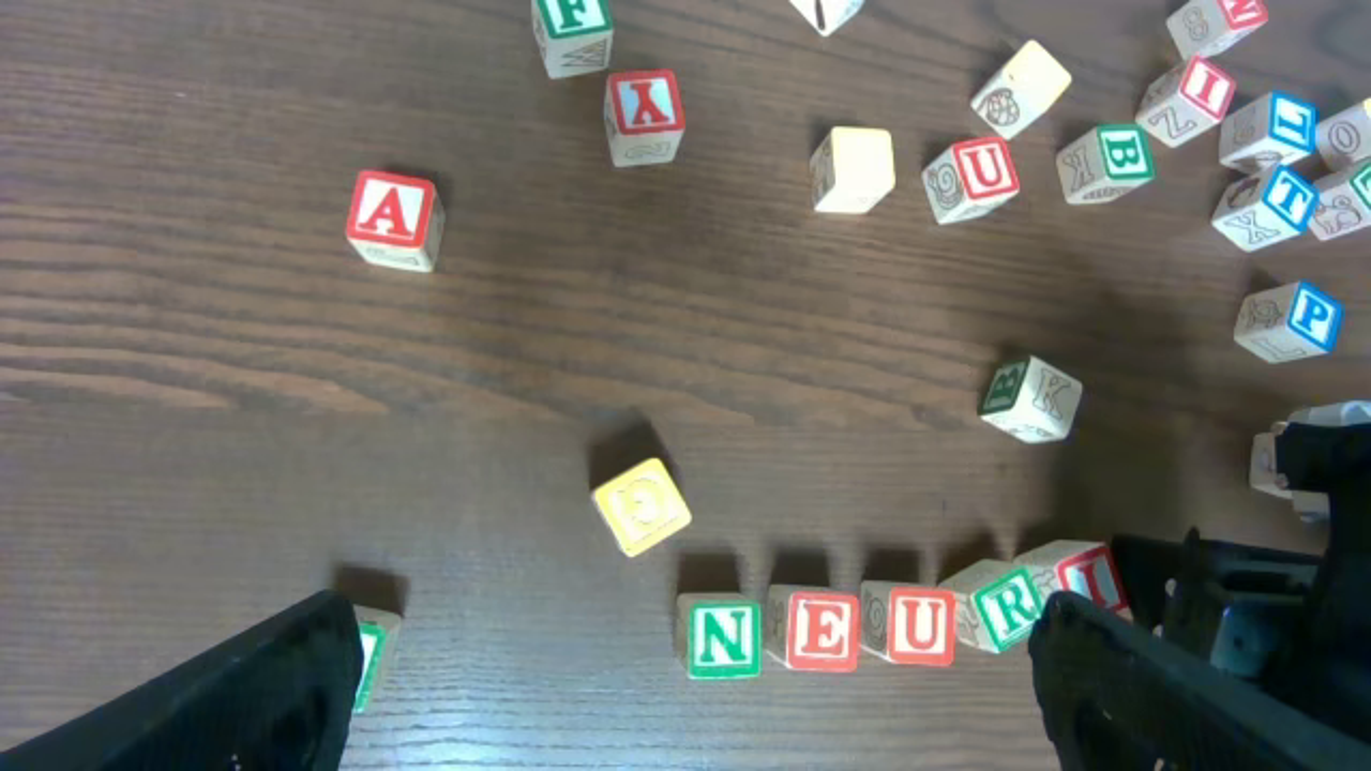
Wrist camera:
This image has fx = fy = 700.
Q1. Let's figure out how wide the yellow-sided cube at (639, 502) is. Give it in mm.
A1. roughly 30mm

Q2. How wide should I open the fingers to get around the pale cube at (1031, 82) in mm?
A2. Something like 29mm.

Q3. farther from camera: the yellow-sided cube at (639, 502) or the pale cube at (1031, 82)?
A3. The pale cube.

